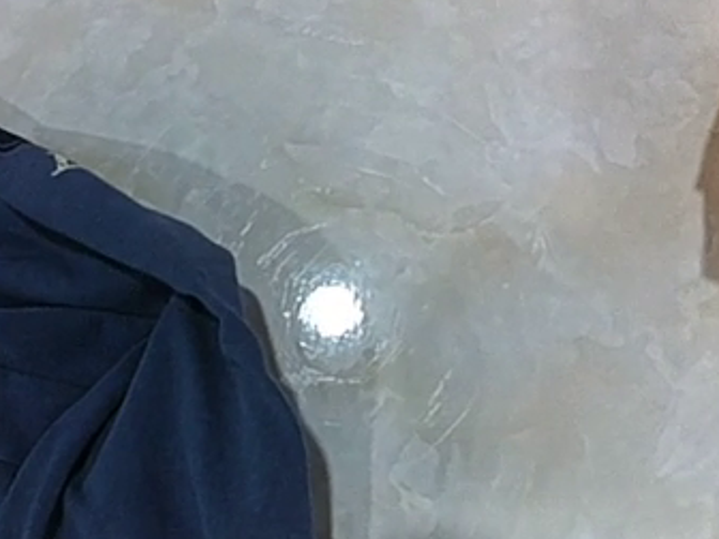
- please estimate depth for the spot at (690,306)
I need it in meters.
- Approximately 0.232 meters
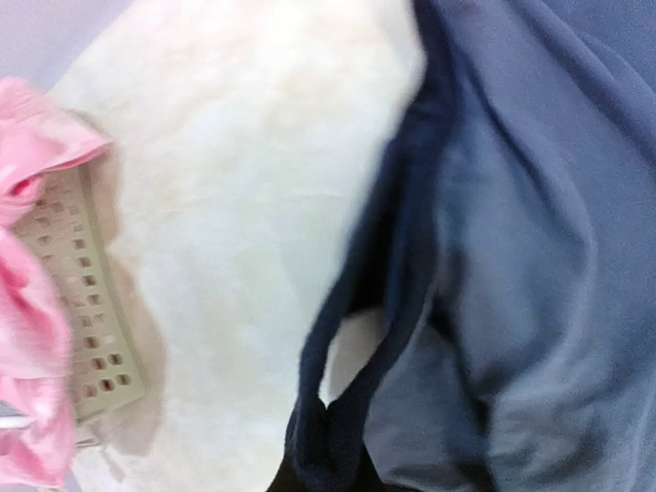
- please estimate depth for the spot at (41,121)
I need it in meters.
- Approximately 0.180 meters
